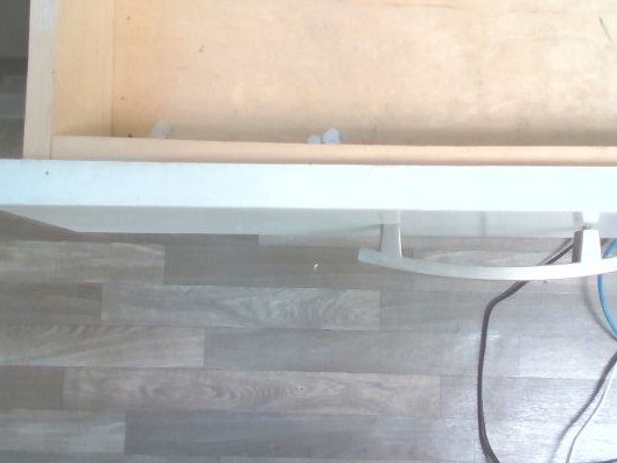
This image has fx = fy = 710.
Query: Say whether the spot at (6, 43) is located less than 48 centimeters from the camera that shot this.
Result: No.
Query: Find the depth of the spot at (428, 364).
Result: About 112.4 centimeters.
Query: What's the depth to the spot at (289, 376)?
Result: About 112.7 centimeters.
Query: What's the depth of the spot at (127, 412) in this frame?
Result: About 112.8 centimeters.
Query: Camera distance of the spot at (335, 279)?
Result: About 114.0 centimeters.
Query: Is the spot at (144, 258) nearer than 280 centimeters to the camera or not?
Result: Yes.
